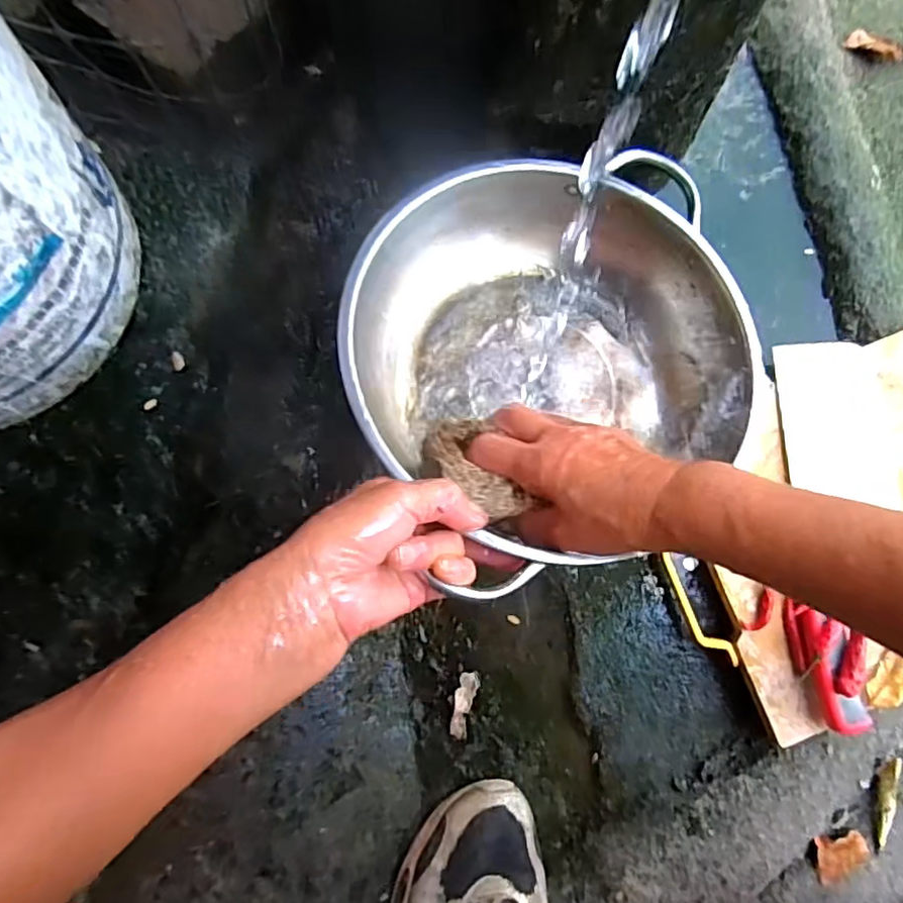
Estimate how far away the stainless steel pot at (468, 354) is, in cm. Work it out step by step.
Endpoints: (459, 170), (628, 560)
Physical span: about 29.1 cm
Span in the image = sqrt((628 - 459)^2 + (560 - 170)^2) = 425 px
Focal length: about 620 px
Distance from the camera = focal length * physical span / span in the image = 620 * 29.1 / 425 = 42.5 cm
